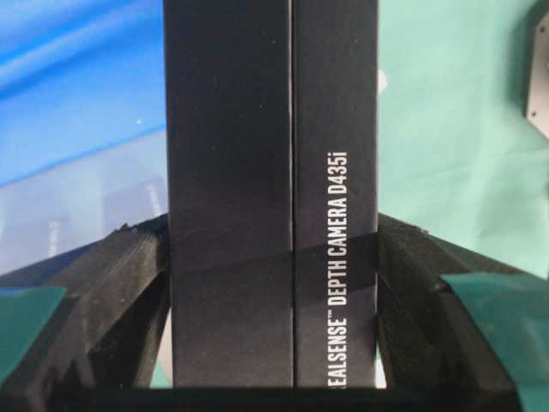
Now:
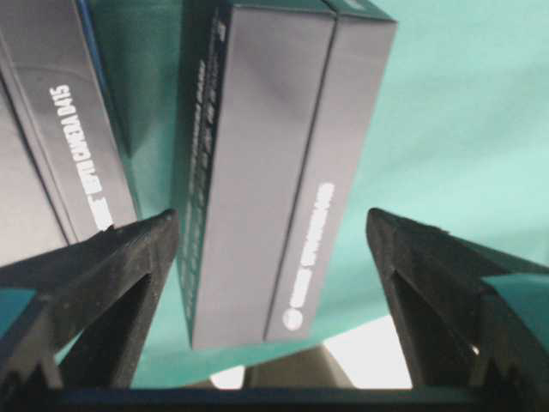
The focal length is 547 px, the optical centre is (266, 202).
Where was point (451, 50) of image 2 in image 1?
hidden
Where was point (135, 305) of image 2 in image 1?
on the gripper
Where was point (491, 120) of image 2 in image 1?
hidden
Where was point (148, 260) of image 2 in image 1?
on the gripper
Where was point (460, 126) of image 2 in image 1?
hidden
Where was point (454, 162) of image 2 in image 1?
hidden
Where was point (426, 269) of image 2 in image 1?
on the gripper
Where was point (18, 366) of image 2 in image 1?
on the gripper
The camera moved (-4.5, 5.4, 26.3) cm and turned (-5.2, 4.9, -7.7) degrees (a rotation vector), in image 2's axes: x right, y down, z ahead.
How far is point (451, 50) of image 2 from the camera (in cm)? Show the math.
Same point in image 1: hidden, so can't triangulate
Estimated depth ≈ 28.0 cm
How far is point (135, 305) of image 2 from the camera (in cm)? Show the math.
Same point in image 1: it moves with the camera, so can't triangulate
Estimated depth ≈ 13.9 cm
